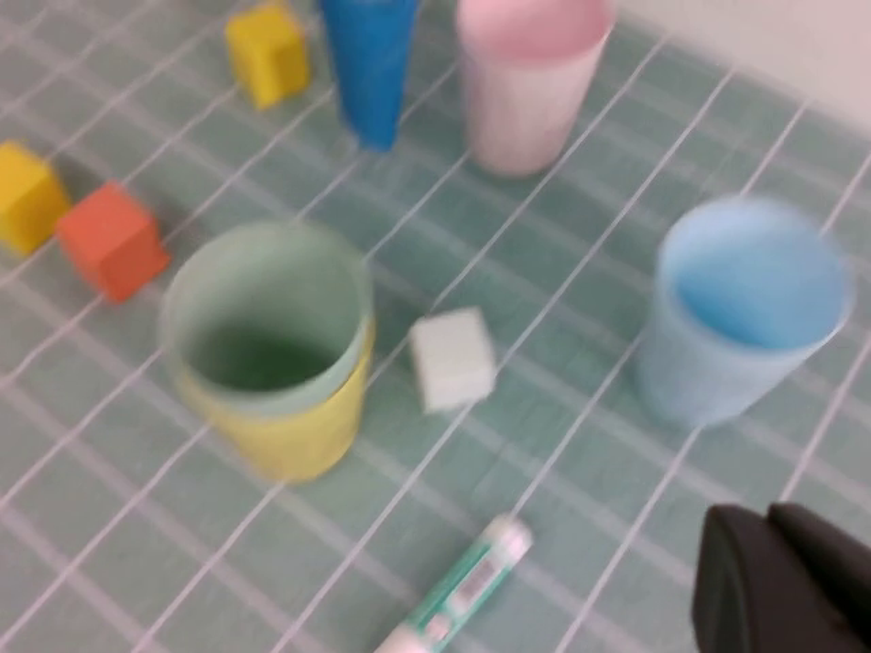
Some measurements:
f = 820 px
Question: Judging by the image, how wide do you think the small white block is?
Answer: About 0.043 m

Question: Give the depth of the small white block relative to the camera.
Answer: About 0.428 m

